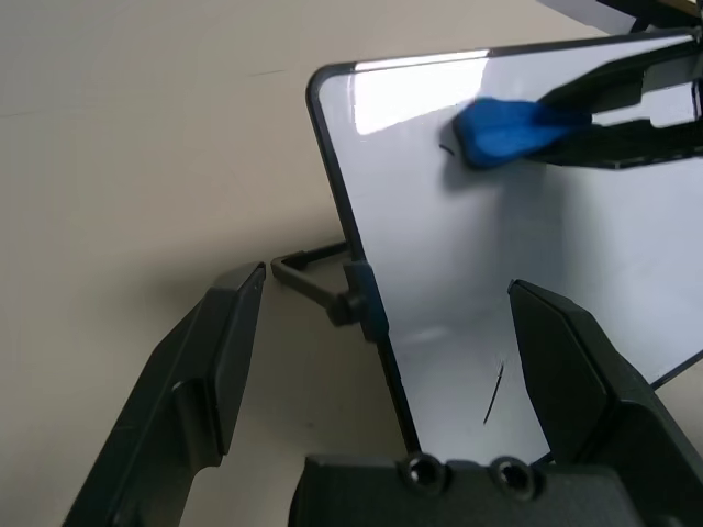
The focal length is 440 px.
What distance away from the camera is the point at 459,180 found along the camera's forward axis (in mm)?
185

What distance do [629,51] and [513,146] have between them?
113 mm

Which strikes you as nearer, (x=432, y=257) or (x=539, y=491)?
(x=539, y=491)

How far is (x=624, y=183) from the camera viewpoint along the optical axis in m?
0.239

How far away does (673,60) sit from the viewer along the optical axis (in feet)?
0.586

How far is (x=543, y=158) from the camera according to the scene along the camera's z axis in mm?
199

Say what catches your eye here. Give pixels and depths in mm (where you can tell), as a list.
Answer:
- eraser [505, 131]: 184 mm
- black knob [357, 302]
- small black stand leg [305, 288]

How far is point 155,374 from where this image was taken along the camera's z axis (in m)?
0.078

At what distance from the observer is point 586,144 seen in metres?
0.189

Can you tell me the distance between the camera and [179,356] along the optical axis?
82 millimetres

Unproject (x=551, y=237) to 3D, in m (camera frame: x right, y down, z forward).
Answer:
(0.099, -0.014, 0.214)

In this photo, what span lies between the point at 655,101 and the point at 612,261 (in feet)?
0.307

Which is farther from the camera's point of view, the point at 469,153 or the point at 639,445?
the point at 469,153

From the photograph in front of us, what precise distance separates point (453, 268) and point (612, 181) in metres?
0.120

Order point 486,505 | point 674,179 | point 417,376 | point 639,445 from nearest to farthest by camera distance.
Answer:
1. point 486,505
2. point 639,445
3. point 417,376
4. point 674,179

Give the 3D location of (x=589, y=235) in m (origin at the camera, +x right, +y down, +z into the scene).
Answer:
(0.125, -0.016, 0.227)

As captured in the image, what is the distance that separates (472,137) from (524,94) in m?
0.045

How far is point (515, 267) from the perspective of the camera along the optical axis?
20.4cm
